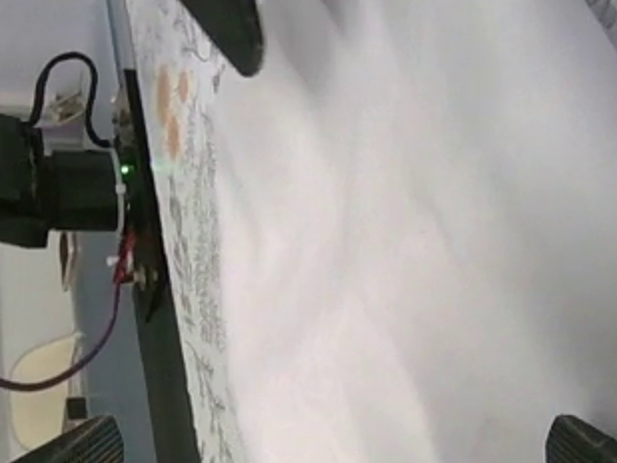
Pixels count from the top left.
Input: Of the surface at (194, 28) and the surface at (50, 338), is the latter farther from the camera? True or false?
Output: True
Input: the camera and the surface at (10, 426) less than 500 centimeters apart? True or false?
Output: True
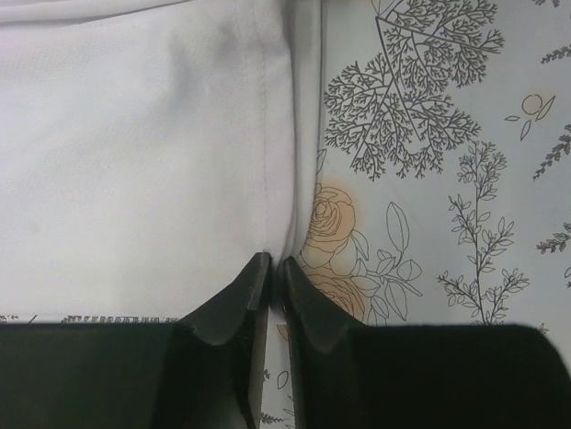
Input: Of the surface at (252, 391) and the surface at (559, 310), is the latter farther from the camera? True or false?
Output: True
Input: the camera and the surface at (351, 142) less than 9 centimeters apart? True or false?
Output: False
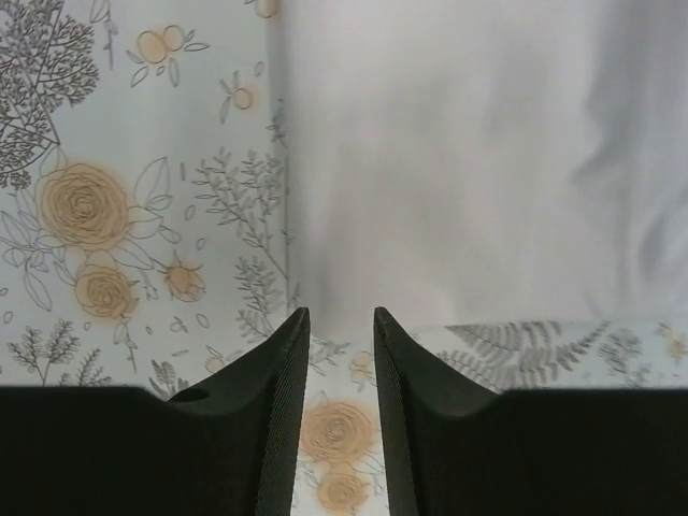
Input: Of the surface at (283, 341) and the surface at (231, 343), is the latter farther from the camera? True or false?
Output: True
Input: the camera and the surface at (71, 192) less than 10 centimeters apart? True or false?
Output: False
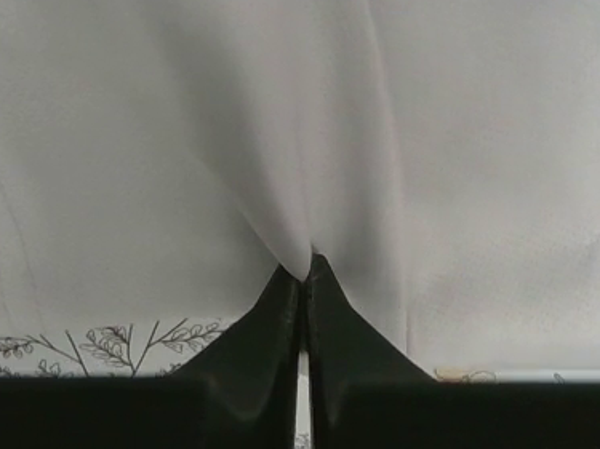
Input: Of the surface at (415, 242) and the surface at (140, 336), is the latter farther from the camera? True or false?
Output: True
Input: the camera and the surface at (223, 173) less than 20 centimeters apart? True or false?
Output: True
